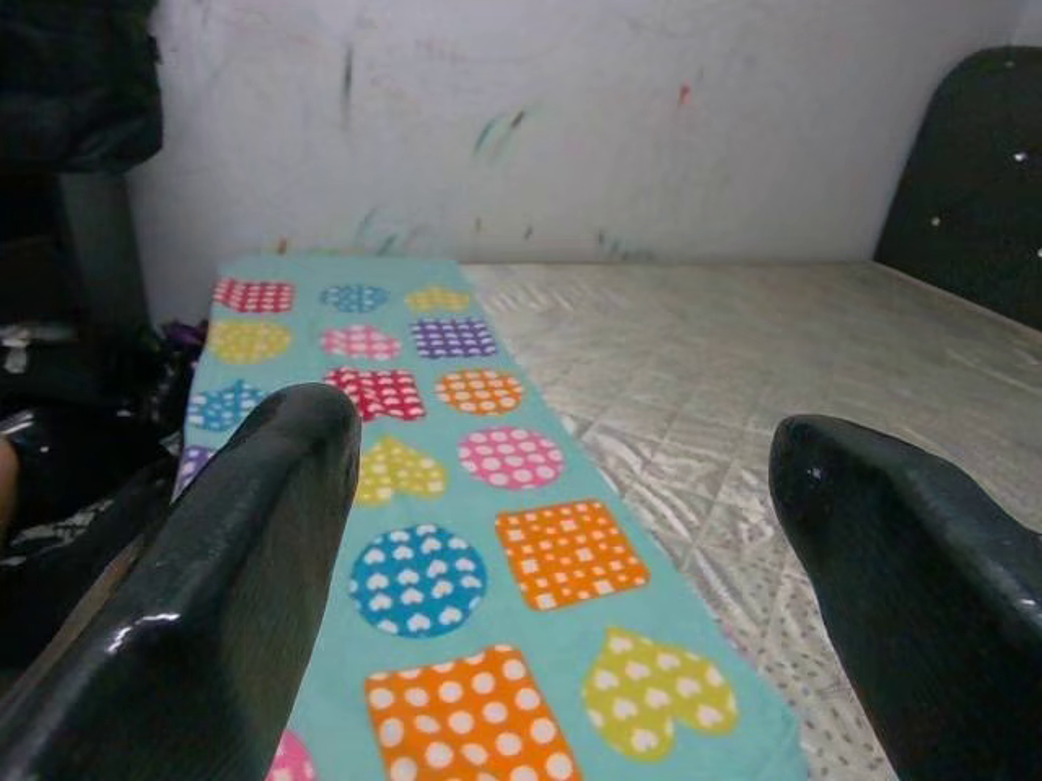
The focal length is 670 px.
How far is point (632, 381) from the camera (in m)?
1.050
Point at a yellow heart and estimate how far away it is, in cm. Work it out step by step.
Position in the image: (642, 684)
Endpoints: (590, 672), (723, 733)
Apparent size = sqrt((723 - 590)**2 + (733 - 672)**2) = 146 px
Real size ~ 11.3 cm
Distance = focal length * real size / apparent size = 670 * 11.3 / 146 = 51.9 cm
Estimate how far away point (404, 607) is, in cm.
60.1
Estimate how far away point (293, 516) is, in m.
0.074
